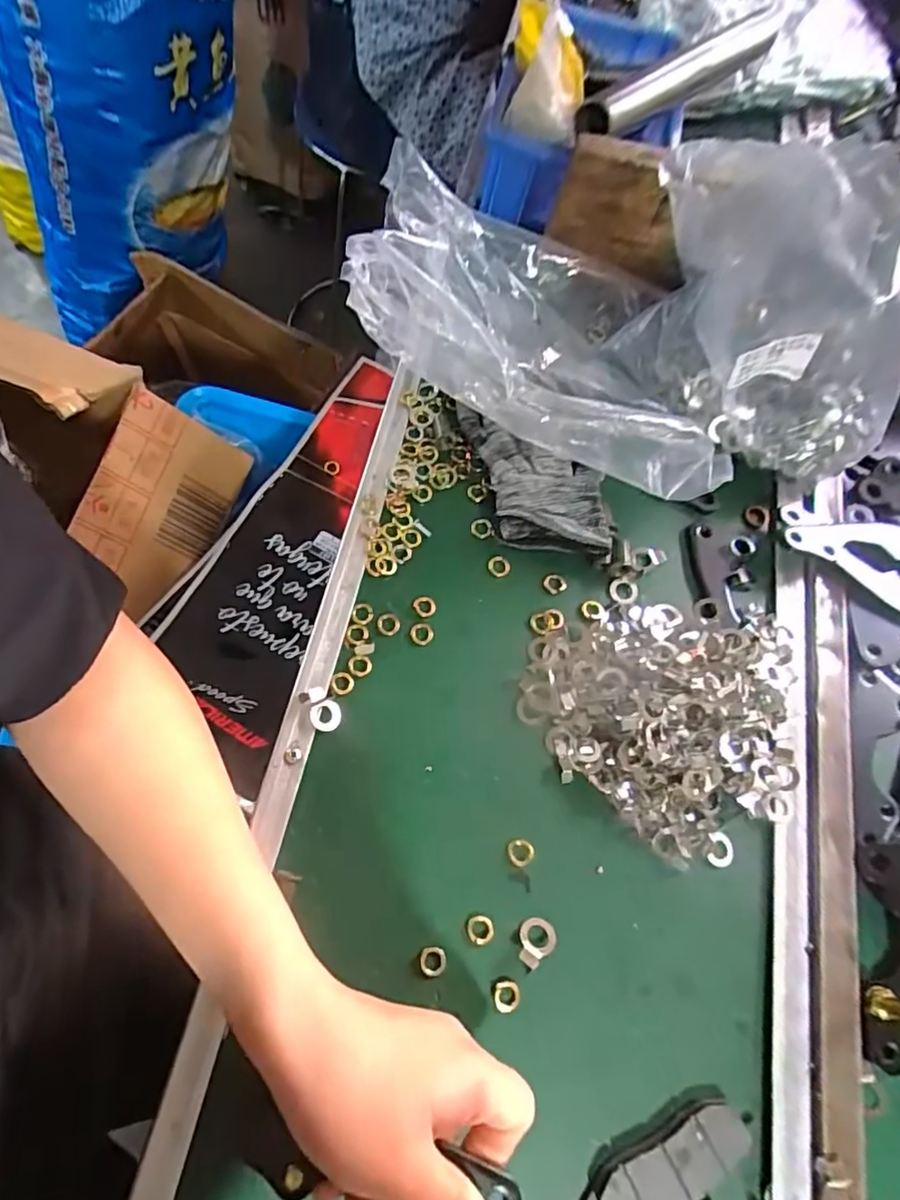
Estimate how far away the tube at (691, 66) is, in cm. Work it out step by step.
Opposite edges: (575, 133), (781, 25)
Actual span ≈ 16.5 cm
Span in the image = √((781 - 575)² + (133 - 25)²) = 233 px
Focal length ≈ 590 px
Distance = focal length × actual span / span in the image = 590 × 16.5 / 233 = 41.8 cm
